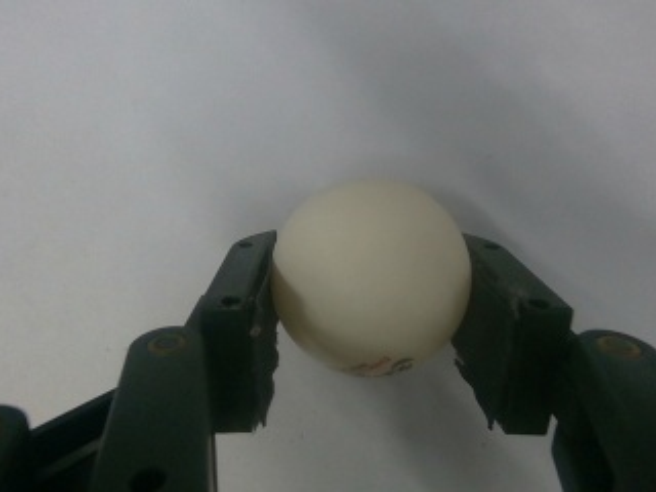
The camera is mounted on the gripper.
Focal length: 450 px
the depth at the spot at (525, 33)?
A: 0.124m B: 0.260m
A

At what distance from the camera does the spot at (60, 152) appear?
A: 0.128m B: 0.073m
A

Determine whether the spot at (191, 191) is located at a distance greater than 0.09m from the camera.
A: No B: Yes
B

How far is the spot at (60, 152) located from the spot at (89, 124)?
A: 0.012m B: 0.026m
A

